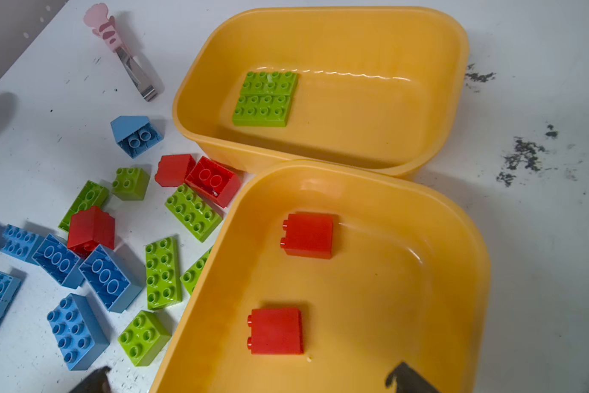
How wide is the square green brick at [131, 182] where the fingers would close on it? Around 3.7 centimeters
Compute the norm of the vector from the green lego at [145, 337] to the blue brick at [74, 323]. Around 8.4 centimeters
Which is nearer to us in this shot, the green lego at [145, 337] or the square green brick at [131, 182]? The green lego
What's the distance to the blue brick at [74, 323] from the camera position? Around 28.0 centimeters
